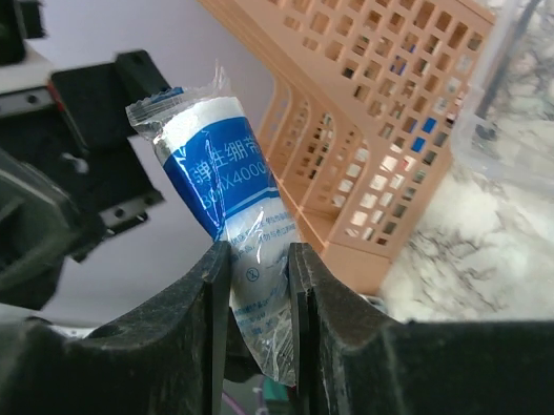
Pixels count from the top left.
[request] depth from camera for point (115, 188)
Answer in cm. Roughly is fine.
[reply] 24 cm.
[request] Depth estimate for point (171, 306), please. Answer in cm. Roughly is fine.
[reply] 9 cm.
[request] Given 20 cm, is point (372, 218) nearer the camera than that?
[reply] No.
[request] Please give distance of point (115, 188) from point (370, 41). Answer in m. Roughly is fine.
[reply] 0.23 m.
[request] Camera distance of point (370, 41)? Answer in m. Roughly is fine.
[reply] 0.34 m.
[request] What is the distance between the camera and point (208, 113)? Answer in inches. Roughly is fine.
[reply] 6 in.
